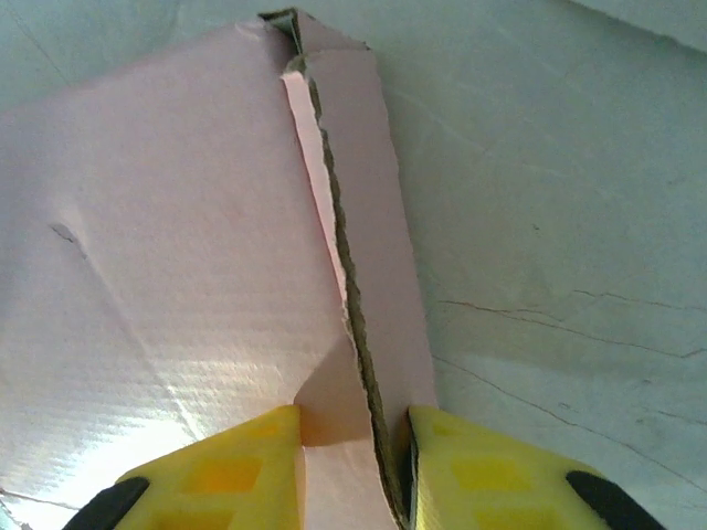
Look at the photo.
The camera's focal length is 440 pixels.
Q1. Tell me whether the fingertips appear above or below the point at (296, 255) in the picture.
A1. The fingertips appear below the point at (296, 255) in the picture.

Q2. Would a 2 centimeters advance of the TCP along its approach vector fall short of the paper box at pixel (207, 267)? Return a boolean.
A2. False

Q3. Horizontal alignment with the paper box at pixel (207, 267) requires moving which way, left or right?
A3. Hmm, left.

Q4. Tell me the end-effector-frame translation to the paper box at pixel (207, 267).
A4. Shift 2.9 centimeters to the left, 3.4 centimeters up and 0.9 centimeters forward.

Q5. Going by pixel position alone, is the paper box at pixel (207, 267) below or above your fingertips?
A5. The paper box at pixel (207, 267) appears above the fingertips in the image.

